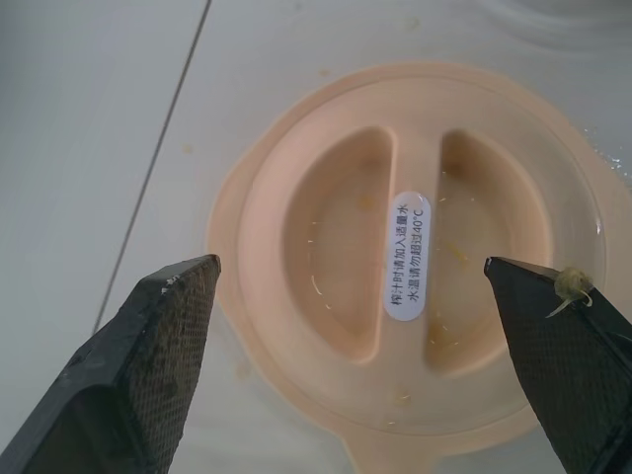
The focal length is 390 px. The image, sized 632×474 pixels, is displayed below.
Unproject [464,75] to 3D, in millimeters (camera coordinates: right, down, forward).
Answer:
(52, -56, 134)

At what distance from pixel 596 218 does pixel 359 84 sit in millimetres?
88

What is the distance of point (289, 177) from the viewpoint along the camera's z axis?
13.6 cm

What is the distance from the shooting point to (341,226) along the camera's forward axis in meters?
0.140

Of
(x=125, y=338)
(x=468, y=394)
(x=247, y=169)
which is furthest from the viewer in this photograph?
(x=247, y=169)

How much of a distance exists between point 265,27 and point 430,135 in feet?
0.326

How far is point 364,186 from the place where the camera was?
0.140 m

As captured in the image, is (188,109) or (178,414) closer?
(178,414)

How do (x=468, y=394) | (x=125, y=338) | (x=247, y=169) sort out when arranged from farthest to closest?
(x=247, y=169), (x=468, y=394), (x=125, y=338)

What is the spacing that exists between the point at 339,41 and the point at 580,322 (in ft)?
0.484

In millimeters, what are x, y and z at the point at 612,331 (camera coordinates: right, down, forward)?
(48, 15, 62)

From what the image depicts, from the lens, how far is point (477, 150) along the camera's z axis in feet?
0.417

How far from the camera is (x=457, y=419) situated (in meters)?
0.114

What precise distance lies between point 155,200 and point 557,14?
0.183 meters

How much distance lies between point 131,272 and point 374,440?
12.3cm

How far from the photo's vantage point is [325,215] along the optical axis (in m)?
0.140

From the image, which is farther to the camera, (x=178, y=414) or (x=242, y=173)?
(x=242, y=173)

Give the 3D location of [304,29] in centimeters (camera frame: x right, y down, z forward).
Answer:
(-0.5, -9.3, 17.3)

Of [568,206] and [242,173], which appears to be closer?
[568,206]

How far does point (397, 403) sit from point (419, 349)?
1.8cm

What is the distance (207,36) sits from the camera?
0.594ft

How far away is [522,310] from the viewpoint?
0.083m

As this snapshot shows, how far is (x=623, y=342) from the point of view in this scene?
0.060m
